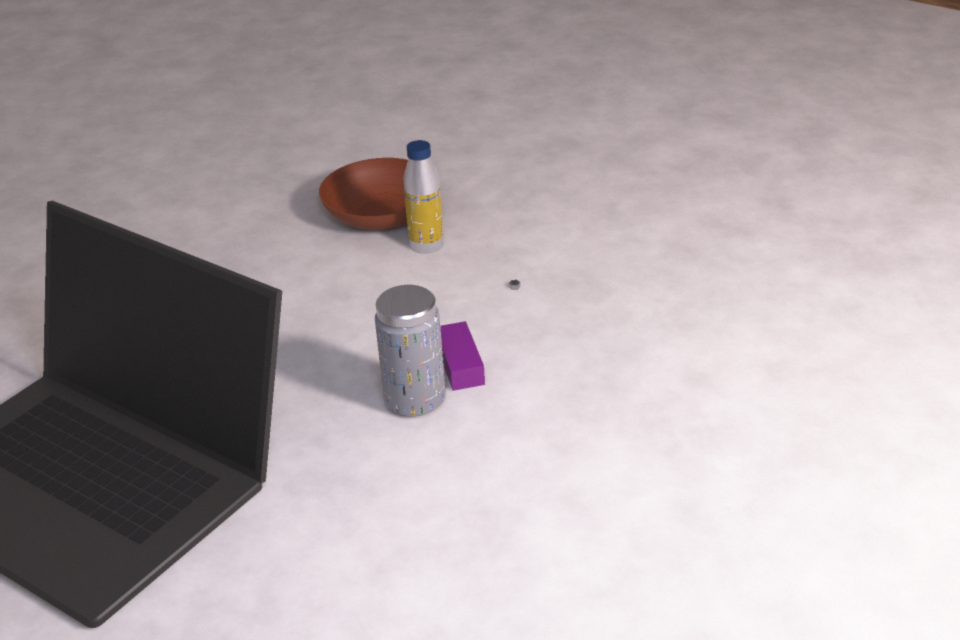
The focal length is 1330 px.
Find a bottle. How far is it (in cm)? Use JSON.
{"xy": [422, 199], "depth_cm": 168.2}
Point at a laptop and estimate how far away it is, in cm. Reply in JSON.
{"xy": [132, 415], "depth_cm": 145.7}
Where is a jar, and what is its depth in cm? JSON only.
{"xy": [410, 350], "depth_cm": 139.9}
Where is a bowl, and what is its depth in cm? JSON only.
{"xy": [367, 193], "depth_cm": 184.9}
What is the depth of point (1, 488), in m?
1.376
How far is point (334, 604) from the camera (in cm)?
123.8
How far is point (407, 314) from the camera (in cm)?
138.2
